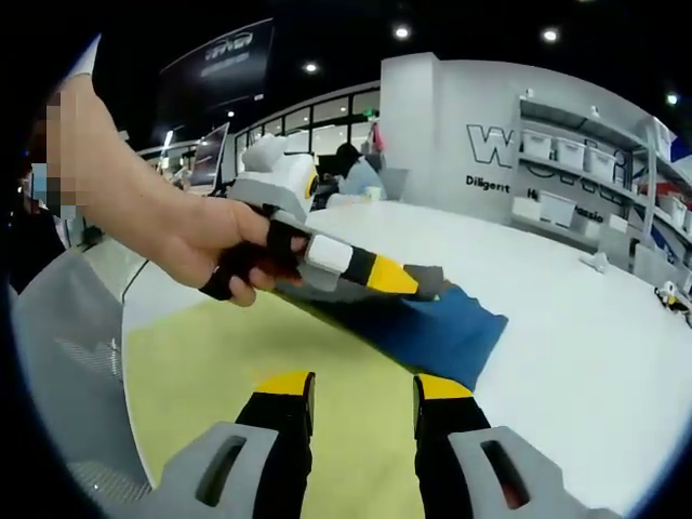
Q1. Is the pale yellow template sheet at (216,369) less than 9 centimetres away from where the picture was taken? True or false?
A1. false

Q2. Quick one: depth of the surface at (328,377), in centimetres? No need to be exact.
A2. about 19 centimetres

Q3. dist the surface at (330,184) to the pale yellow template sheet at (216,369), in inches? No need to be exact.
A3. about 90 inches

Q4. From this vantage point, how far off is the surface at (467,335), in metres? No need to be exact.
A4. about 0.23 metres

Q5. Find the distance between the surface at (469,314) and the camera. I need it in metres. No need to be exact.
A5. about 0.27 metres

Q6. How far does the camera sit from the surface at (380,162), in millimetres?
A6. about 2498 millimetres

